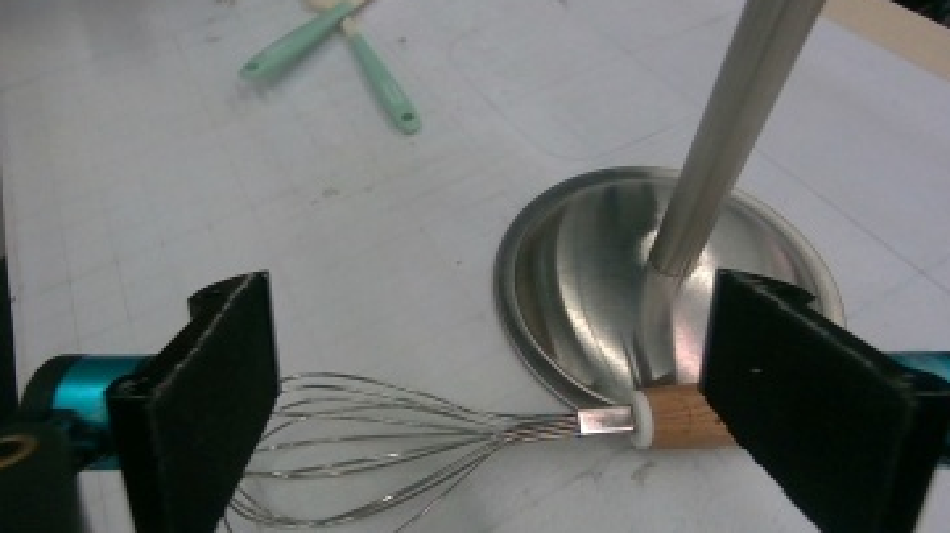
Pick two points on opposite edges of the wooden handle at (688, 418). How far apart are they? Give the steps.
Real span ≈ 2.1 cm
Endpoints: (688, 386), (688, 447)
Span in pixels = 447 - 386 = 61 px
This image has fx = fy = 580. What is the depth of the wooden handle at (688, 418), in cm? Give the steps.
Depth = focal length · real span / span in pixels = 580 · 2.1 / 61 = 20.0 cm
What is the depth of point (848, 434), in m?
0.07
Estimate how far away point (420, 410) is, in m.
0.23
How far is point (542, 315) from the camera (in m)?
0.25
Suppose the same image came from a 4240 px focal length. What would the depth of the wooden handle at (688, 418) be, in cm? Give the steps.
Depth = focal length · real span / span in pixels = 4240 · 2.1 / 61 = 146.0 cm
